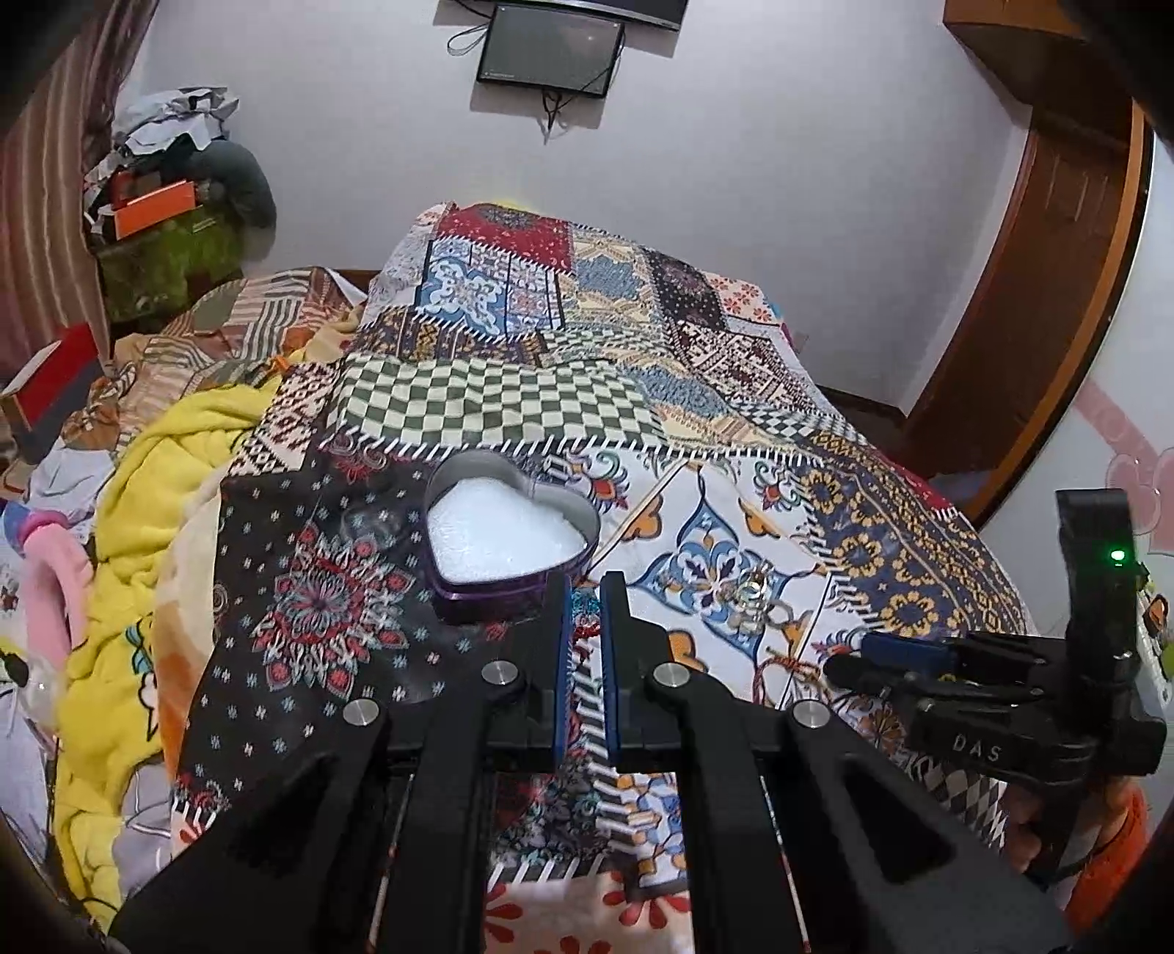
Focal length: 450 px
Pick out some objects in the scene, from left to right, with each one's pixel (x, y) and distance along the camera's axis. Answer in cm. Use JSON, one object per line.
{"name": "purple heart-shaped container", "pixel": [507, 598], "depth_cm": 21.1}
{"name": "patchwork bedspread", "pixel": [743, 517], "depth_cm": 31.1}

